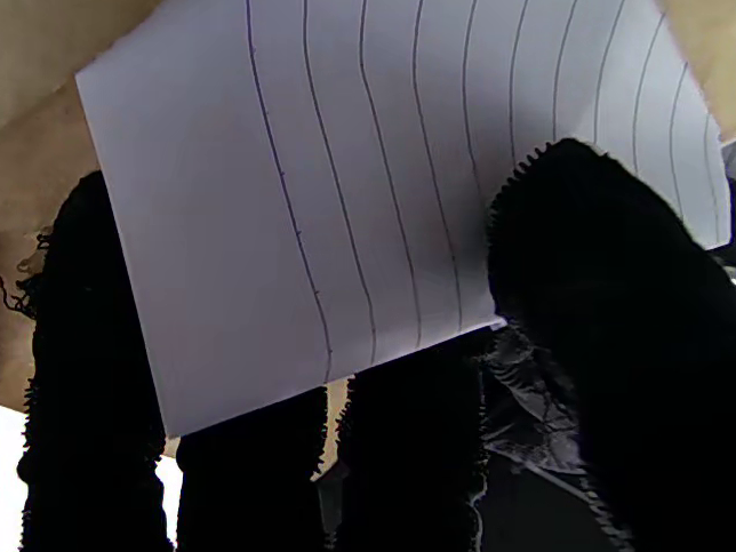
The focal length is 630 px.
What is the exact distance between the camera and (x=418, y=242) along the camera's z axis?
0.101 metres

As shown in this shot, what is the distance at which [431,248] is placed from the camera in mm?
102

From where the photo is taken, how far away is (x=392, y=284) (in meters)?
0.100

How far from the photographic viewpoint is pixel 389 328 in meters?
0.101
